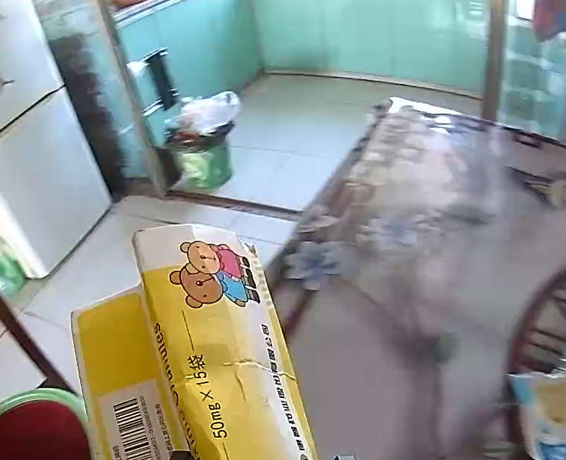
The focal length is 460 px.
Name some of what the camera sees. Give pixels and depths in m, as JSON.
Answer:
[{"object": "yellow medicine box", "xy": [227, 411], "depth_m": 0.101}, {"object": "patterned table", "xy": [407, 291], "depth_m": 0.405}]

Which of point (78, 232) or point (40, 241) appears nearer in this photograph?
point (40, 241)

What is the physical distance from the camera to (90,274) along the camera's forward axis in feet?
5.329

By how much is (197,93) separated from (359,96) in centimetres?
87.1

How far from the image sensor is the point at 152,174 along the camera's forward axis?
6.206ft

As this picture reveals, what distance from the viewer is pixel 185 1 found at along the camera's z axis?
6.908ft

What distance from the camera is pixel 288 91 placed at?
8.692ft

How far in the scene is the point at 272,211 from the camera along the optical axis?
69.03 inches

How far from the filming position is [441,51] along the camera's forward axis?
2.375 m

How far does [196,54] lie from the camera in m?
2.282

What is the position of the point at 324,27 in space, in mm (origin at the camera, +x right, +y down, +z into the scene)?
(250, -1227, 2570)

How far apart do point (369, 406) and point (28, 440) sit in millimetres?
441

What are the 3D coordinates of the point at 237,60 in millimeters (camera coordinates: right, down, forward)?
(-253, -1029, 2629)

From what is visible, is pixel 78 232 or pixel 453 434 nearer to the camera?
pixel 453 434

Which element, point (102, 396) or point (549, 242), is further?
point (549, 242)

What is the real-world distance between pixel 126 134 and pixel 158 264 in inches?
73.45

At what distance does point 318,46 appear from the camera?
104.98 inches

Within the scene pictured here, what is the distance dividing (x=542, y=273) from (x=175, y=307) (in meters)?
0.409
